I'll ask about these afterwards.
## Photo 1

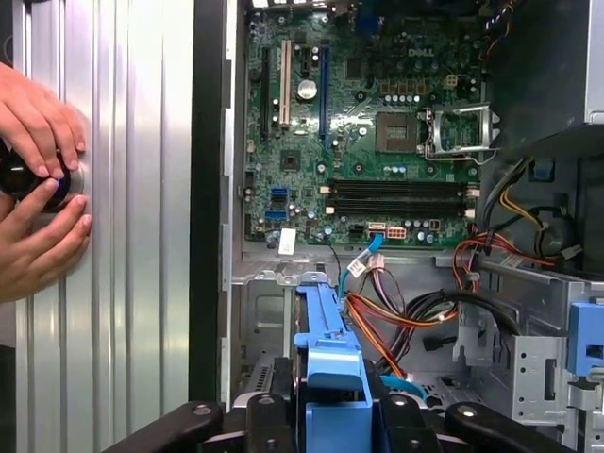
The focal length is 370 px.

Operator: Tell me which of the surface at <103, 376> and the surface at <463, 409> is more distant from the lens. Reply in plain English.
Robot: The surface at <103, 376>, it's more distant.
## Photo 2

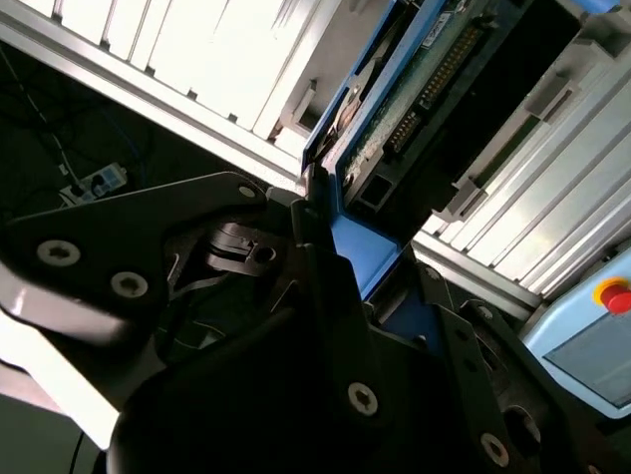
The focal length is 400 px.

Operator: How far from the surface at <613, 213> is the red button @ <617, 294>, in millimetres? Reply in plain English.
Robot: Somewhere around 85 millimetres.
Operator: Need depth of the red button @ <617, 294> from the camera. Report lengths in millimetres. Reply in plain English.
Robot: 398 millimetres or so.
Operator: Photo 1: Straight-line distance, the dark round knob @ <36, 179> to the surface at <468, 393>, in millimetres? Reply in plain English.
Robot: Somewhere around 499 millimetres.
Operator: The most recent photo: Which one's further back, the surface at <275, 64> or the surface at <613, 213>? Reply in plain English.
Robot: The surface at <613, 213> sits farther back.
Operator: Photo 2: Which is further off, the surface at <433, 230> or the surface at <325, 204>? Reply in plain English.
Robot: The farther one is the surface at <433, 230>.
